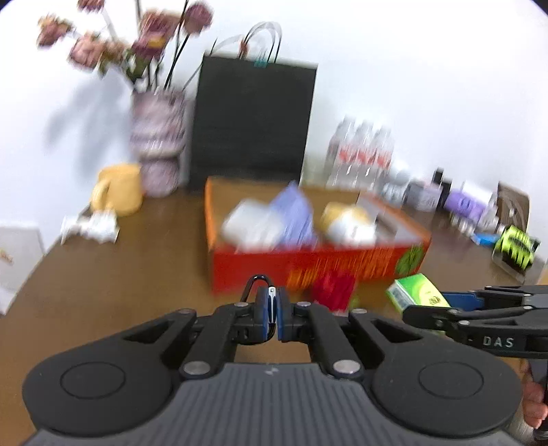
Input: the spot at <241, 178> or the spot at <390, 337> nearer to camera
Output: the spot at <390, 337>
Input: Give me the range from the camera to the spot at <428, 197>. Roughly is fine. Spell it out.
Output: seven hundred forty-seven millimetres
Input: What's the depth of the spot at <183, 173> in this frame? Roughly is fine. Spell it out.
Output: six hundred twenty-six millimetres
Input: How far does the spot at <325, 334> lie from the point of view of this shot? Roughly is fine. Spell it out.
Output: seventy-seven millimetres
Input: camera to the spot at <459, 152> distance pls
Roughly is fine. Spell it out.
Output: seven hundred seventy-five millimetres
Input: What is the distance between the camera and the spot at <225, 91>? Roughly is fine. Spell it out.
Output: four hundred seventy-seven millimetres
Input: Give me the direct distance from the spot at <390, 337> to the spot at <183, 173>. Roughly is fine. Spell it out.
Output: six hundred thirty-nine millimetres
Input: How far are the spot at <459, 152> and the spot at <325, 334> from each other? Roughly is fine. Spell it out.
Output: one thousand fifty-eight millimetres
